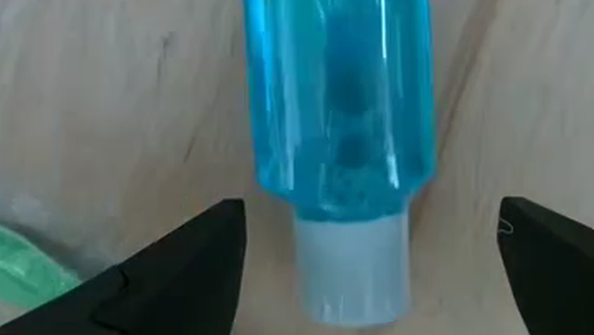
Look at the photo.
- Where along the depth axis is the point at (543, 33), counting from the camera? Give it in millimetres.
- approx. 115mm
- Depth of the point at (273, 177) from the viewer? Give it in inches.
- approx. 3.9in
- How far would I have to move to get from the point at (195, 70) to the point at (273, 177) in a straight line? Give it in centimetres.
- approx. 3.1cm
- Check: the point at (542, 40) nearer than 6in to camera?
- yep
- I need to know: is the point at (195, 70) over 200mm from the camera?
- nope
